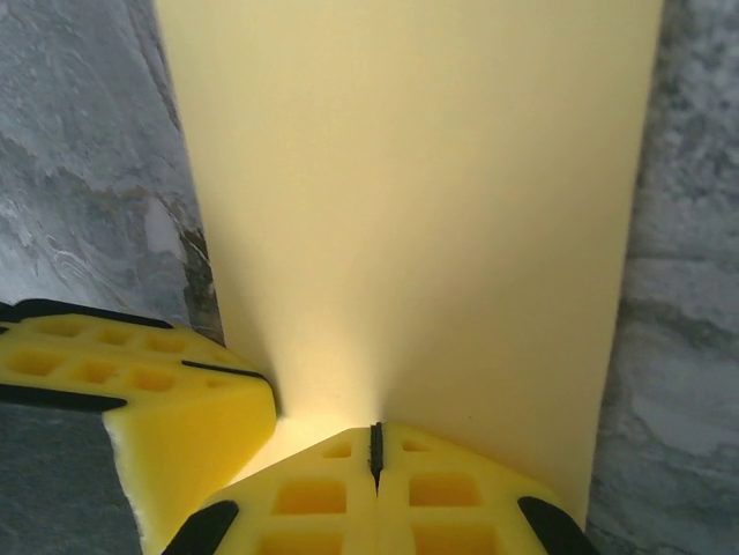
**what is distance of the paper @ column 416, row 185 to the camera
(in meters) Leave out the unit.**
0.073

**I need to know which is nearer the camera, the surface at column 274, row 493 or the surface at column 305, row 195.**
surface at column 274, row 493

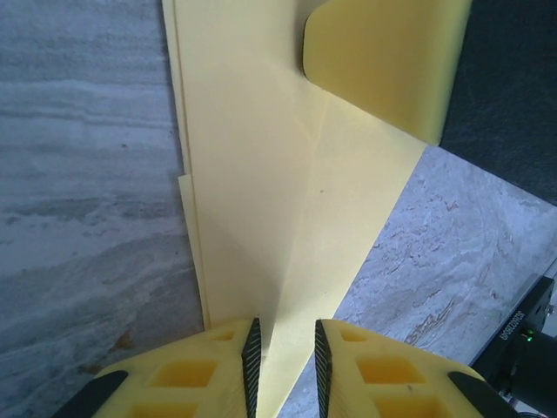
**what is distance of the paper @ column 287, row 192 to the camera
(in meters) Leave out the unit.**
0.095

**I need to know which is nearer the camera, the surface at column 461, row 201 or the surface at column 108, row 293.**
surface at column 108, row 293

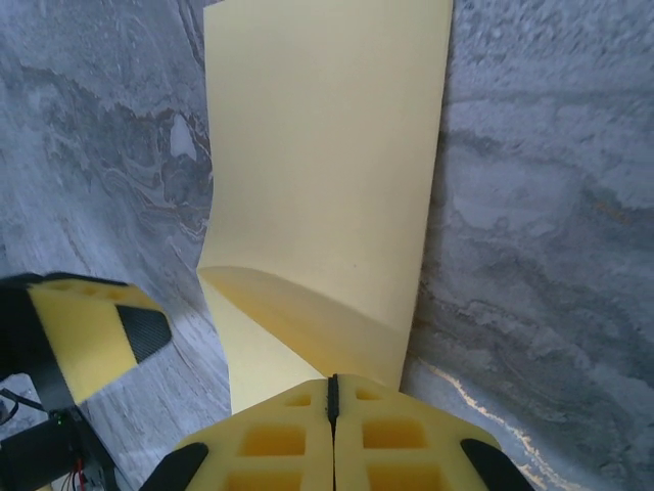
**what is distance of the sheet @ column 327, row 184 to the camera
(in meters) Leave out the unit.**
0.114

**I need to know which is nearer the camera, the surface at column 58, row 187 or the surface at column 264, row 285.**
surface at column 264, row 285

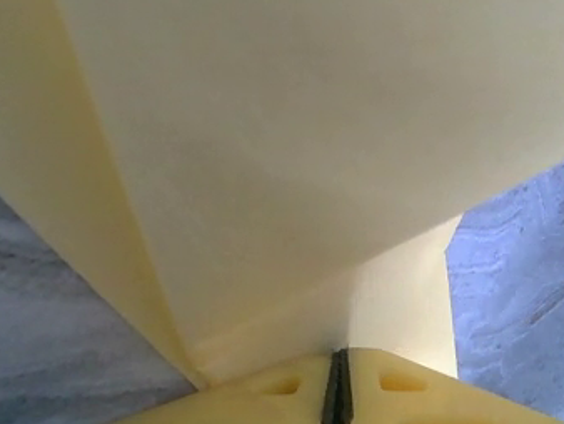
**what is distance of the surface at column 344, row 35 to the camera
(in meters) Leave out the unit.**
0.076

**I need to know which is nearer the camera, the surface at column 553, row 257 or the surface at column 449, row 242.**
surface at column 449, row 242

